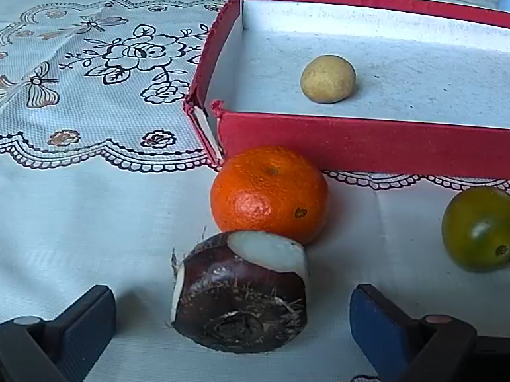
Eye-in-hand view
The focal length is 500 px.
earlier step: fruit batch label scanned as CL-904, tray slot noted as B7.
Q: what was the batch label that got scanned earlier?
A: the batch label was CL-904.
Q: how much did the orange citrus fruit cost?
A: i can't tell its price from the photo.
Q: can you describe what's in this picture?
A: a gripper is reaching toward a dark brown, partly peeled round item next to an orange citrus fruit, with a green fruit off to the right and a small tan round fruit in a red-edged box, all on a white patterned tablecloth.
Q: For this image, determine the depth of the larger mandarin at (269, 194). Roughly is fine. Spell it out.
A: eighteen centimetres
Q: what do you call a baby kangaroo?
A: a joey
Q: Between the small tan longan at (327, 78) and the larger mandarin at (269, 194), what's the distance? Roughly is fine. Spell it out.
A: twelve centimetres
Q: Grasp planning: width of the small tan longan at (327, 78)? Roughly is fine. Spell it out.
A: three centimetres
